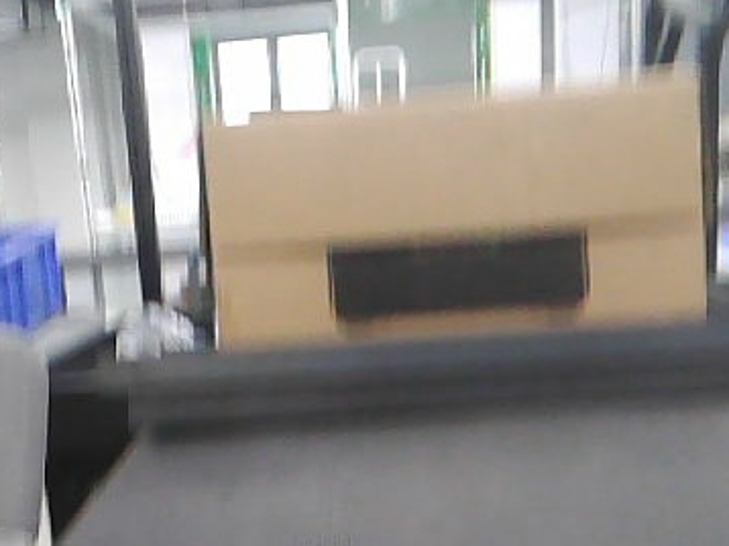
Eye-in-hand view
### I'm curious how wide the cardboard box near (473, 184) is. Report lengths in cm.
21.6

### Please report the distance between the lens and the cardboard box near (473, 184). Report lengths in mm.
934

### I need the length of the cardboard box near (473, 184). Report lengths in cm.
45.6

